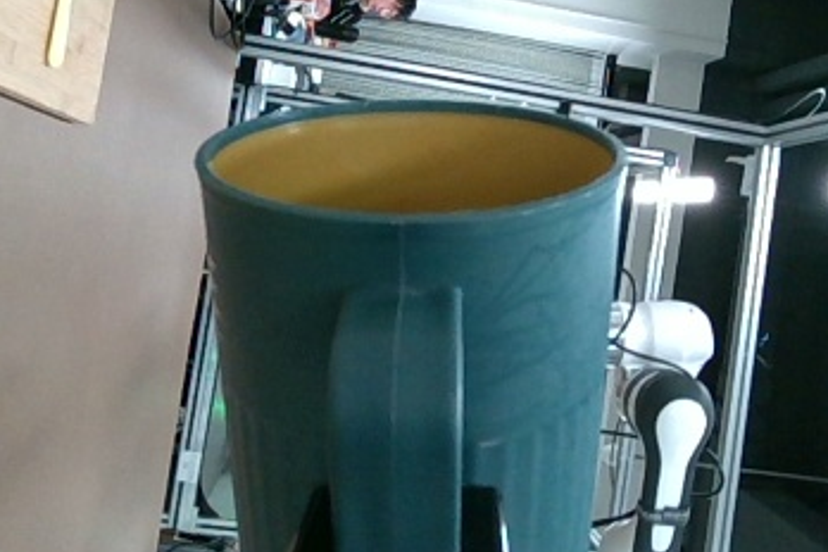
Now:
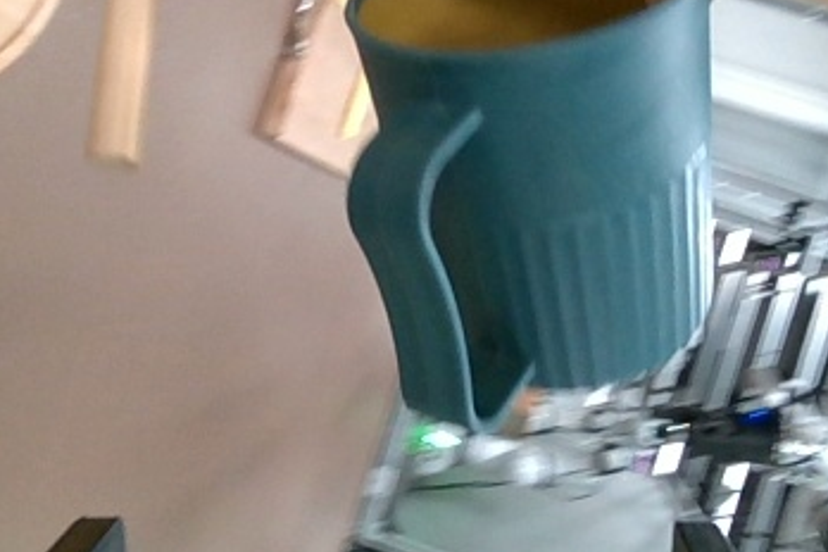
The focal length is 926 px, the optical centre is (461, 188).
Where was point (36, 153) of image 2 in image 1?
out of view
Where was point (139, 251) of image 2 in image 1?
out of view
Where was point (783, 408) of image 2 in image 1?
hidden
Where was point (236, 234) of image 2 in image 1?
out of view
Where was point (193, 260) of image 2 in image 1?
out of view
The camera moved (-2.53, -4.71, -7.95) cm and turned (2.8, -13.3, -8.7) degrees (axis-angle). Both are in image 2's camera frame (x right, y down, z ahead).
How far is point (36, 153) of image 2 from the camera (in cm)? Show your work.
Same point in image 1: out of view, so can't triangulate
Estimated depth ≈ 42.9 cm
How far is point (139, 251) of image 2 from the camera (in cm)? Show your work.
Same point in image 1: out of view, so can't triangulate
Estimated depth ≈ 56.7 cm
